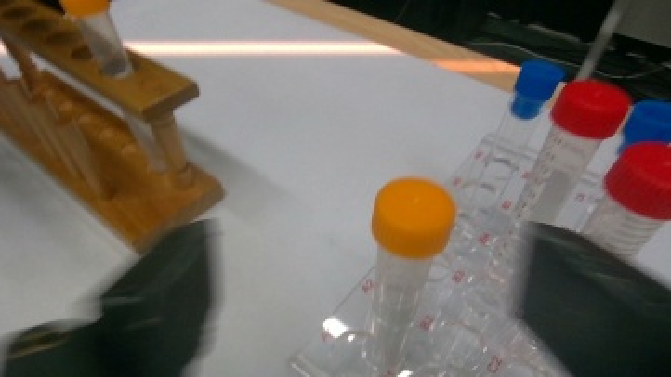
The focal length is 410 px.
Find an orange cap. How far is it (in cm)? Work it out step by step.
Location: (413, 207)
Endpoints: (405, 257), (421, 178)
Apparent size = √((421 − 405)² + (257 − 178)²) = 81 px
Real size ≈ 2.2 cm
Distance from the camera = focal length × real size / apparent size = 410 × 2.2 / 81 = 11.1 cm
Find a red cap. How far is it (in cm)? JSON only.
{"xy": [657, 181], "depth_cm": 10.2}
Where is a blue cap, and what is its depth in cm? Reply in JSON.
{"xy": [541, 75], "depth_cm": 15.9}
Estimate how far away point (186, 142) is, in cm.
31.8
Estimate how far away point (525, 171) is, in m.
0.190
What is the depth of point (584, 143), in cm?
13.4
